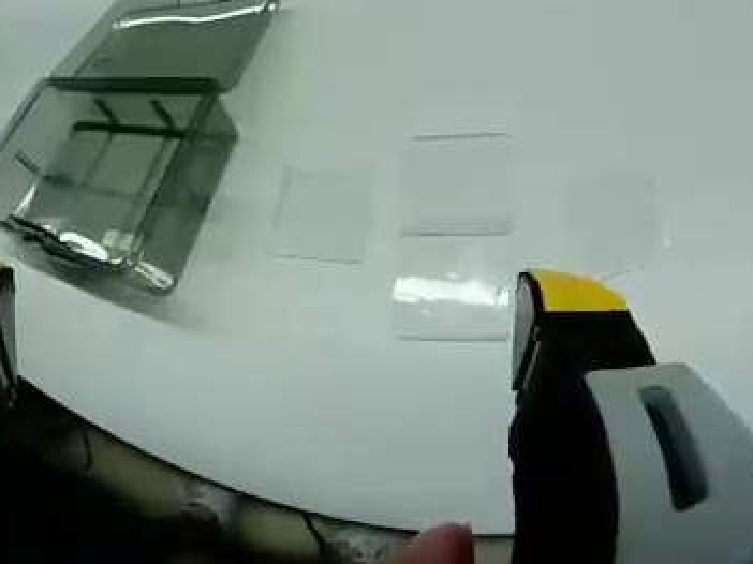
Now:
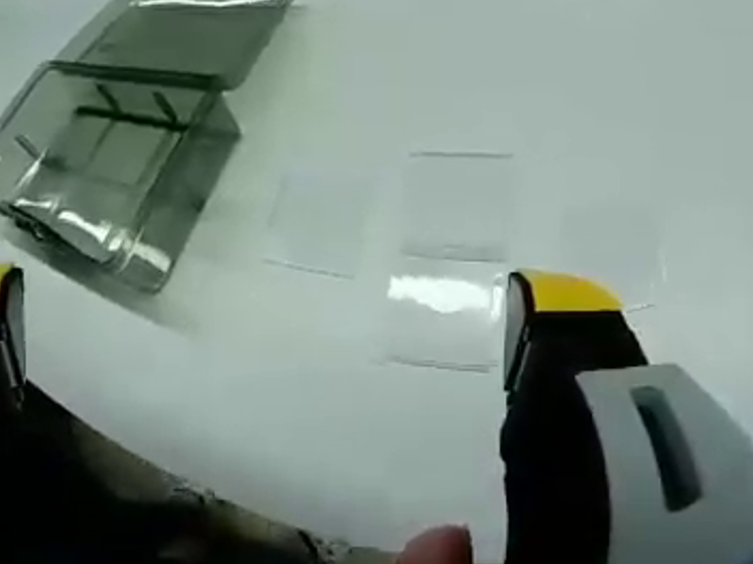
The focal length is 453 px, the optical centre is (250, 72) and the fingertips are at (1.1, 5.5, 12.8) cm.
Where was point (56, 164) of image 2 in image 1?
[58, 179]
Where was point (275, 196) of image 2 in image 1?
[278, 191]
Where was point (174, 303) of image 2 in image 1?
[185, 303]
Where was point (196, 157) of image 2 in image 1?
[198, 159]
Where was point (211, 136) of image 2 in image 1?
[210, 138]
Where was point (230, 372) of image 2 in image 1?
[246, 365]
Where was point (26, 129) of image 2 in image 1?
[26, 147]
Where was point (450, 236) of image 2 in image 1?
[454, 214]
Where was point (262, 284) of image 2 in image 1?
[271, 277]
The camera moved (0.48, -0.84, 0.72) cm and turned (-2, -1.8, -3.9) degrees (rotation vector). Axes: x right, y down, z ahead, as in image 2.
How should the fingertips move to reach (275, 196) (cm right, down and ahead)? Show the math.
Same point in image 1: (278, 191)
Lens distortion: small
With the camera's turn undone = (278, 191) rotated by (2, 1.8, 3.9) degrees = (284, 177)
Shift in y = 177 - 196 = -19 px
Pixels from centre = 177 - 72 = 105 px
Depth = (focal length · move down - pixels from centre · move ahead) / shift = (453 · (-0.84) - 105 · 0.72) / (-19) = (-380.52 - 75.6) / (-19) = -456.12 / (-19) = 24.0 cm
Right of the camera ≈ 1.4 cm
Down from the camera ≈ 6.8 cm
Offset = (right, down, depth) - fingertips = (1.4, 6.8, 24.0) - (1.1, 5.5, 12.8) = (0.3, 1.3, 11.2) cm
Would the fingertips close on that exact spot? no
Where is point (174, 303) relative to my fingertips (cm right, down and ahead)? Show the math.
Same point in image 1: (185, 303)
Lens distortion: too large to triangulate
Depth by eye ≈ 20.4 cm
Right of the camera ≈ -3.8 cm
Down from the camera ≈ 11.6 cm
Offset = (right, down, depth) - fingertips = (-3.8, 11.6, 20.4) - (1.1, 5.5, 12.8) = (-4.9, 6.1, 7.6) cm
Would the fingertips close on that exact spot? no
